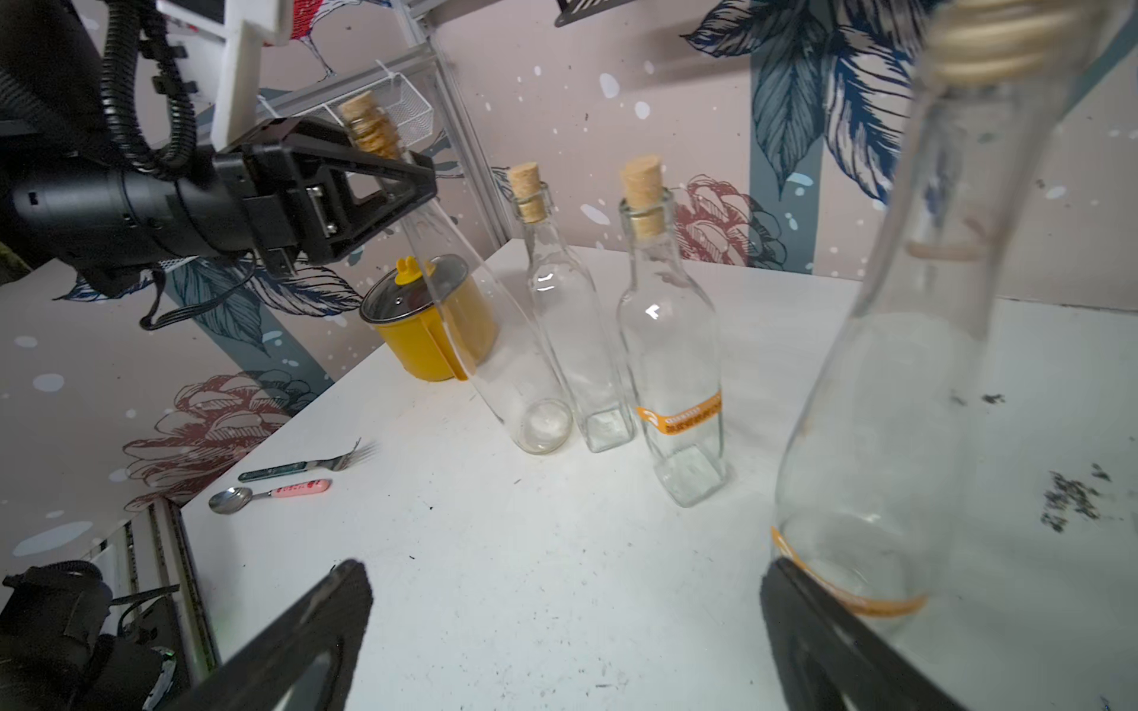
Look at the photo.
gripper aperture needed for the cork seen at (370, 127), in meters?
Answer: Approx. 0.027 meters
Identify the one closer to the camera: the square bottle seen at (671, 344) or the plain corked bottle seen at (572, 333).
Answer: The square bottle
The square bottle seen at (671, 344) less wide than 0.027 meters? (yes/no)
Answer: No
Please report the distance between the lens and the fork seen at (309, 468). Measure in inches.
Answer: Approx. 21.3 inches
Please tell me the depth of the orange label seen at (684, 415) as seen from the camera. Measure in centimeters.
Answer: Approx. 28.5 centimeters
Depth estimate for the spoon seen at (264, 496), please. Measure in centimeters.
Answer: Approx. 53.2 centimeters
